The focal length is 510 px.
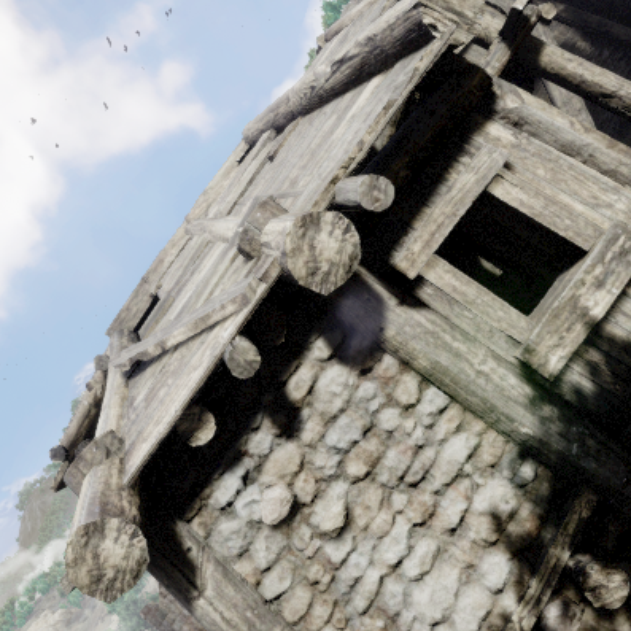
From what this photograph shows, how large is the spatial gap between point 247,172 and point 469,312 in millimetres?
4573

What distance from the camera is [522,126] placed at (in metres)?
4.48

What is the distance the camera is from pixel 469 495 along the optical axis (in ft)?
13.1

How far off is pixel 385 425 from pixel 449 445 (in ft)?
1.63

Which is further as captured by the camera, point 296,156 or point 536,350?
point 296,156

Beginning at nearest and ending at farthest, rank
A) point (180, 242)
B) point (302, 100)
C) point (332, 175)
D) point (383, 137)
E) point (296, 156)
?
point (332, 175)
point (296, 156)
point (302, 100)
point (383, 137)
point (180, 242)

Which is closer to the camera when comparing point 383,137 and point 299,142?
point 299,142

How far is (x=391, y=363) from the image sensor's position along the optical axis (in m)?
4.19

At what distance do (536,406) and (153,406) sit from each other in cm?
303

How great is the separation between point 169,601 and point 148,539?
2411 centimetres

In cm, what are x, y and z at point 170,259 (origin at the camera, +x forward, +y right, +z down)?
(899, -264, -103)

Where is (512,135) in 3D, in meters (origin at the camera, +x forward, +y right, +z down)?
(4.50, 1.69, -1.57)

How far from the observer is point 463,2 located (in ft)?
13.0

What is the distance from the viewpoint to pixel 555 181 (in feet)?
14.5

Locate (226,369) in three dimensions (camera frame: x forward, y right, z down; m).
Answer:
(4.28, -0.77, 0.45)

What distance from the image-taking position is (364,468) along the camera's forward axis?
4104 mm

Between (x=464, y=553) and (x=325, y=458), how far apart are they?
1.21m

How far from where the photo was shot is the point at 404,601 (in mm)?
3915

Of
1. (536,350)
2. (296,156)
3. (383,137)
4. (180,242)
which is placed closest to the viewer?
(536,350)

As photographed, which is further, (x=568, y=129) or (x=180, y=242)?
(x=180, y=242)

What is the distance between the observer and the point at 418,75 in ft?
12.7

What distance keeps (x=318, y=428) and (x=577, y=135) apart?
324 centimetres

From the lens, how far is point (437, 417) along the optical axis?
4.10 m
